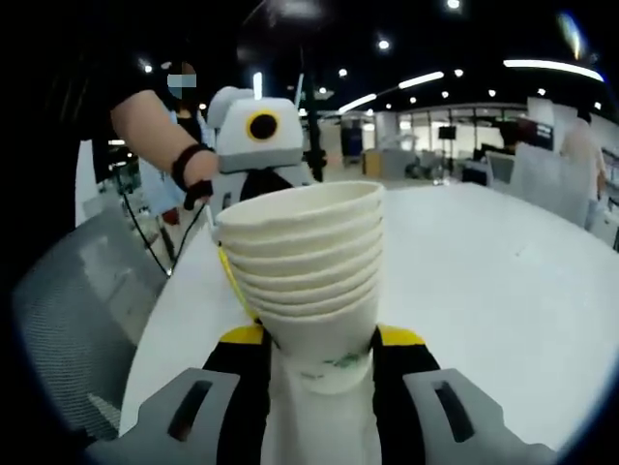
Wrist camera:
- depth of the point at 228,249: 6.6 centimeters
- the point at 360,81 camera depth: 383.8 centimeters
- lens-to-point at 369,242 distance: 6.5 centimeters
